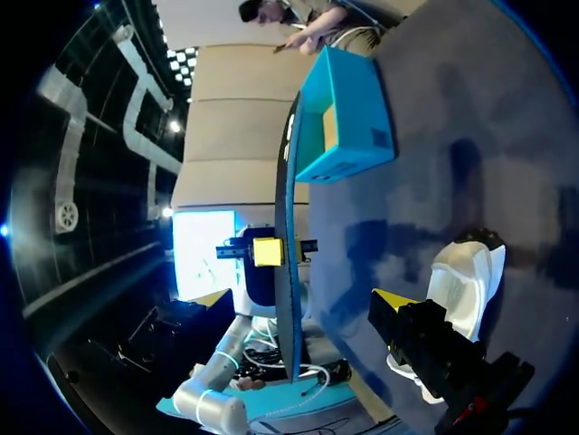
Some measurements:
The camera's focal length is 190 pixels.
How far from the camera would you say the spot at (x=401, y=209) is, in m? Its depth is about 0.355 m.
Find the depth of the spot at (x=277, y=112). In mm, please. The spot at (x=277, y=112) sits about 2084 mm away.
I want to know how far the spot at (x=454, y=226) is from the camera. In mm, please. Around 232 mm.
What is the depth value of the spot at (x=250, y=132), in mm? 2045 mm from the camera.
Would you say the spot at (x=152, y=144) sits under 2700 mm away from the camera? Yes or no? No.
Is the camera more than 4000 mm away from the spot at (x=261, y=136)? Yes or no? No.
